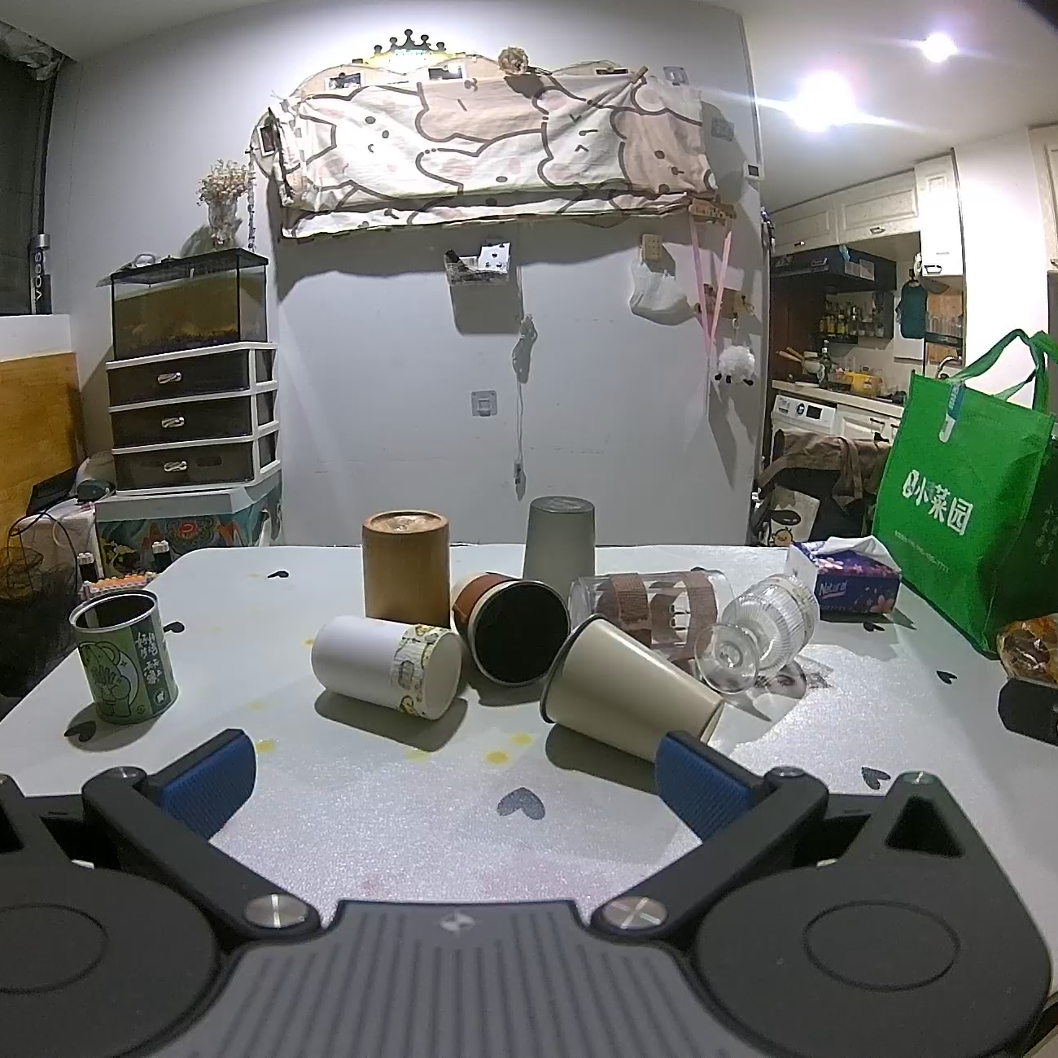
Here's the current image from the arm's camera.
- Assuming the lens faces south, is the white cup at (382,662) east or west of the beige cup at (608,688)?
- east
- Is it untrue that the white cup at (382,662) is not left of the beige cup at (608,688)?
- yes
